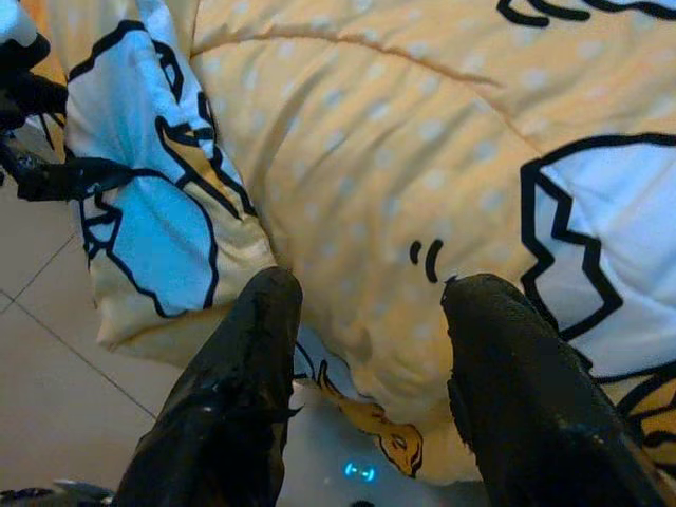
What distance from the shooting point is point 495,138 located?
0.670 feet

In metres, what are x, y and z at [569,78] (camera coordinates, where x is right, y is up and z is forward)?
(0.109, 0.080, 0.198)

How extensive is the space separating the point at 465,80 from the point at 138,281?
9.56 inches

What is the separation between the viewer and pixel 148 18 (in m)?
0.239

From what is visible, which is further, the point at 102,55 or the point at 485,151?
the point at 102,55

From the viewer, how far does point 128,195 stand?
278 mm

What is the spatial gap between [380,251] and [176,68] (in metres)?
0.157

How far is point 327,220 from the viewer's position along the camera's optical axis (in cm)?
24.9

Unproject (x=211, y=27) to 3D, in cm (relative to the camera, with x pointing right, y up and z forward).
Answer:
(-7.6, 13.6, 26.1)

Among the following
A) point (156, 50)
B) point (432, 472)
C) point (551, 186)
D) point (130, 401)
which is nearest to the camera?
point (551, 186)

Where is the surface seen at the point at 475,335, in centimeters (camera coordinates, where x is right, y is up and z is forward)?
(2.7, -1.7, 8.3)

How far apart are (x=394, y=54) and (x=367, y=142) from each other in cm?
4.9

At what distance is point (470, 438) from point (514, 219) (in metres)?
0.137

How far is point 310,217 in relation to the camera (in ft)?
0.836

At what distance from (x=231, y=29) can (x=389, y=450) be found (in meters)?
0.424

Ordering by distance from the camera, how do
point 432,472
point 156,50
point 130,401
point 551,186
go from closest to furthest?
point 551,186 < point 156,50 < point 432,472 < point 130,401

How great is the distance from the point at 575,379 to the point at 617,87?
0.601 feet

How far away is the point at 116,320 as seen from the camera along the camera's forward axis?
12.55 inches

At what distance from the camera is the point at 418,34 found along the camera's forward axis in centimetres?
22.3

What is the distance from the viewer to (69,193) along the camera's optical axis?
26.9 cm

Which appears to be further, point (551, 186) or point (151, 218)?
point (151, 218)

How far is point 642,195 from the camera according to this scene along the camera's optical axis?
0.179m
